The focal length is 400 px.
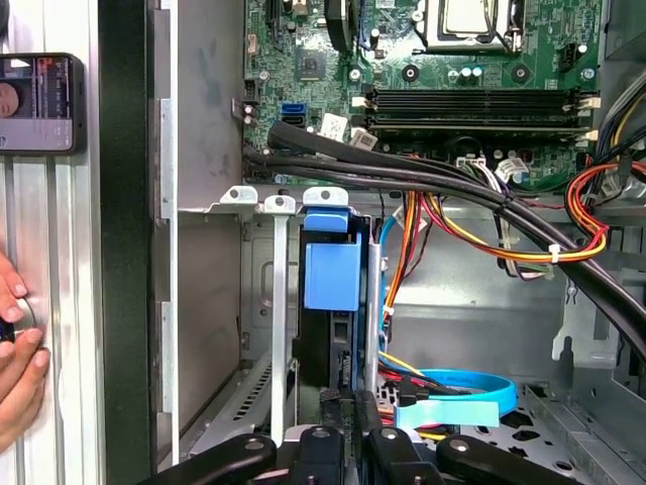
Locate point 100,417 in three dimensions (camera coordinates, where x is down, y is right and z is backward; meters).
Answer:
(0.150, -0.196, -0.348)

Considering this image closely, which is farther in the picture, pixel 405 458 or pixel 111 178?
pixel 111 178

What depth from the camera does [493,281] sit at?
0.30 metres

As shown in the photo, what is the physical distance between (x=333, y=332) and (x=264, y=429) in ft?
0.26

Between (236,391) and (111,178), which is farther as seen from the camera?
(236,391)

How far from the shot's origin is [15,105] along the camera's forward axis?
31.9 cm

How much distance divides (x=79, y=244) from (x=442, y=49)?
12.80 inches

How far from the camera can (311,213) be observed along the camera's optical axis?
0.15 metres

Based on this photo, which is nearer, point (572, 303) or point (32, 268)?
point (572, 303)

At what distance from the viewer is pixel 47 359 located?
1.135 ft

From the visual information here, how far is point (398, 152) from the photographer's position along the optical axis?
274mm

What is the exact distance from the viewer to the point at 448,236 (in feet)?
1.00

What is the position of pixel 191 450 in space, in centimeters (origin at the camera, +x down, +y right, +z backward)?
(9.4, -6.1, -18.4)

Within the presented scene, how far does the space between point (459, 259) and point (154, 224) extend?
0.23 meters

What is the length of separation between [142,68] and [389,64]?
19.1 cm

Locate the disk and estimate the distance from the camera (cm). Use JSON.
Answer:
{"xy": [332, 278], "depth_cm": 15.5}

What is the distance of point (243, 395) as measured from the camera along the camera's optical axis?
0.795 feet

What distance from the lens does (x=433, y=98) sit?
0.897ft
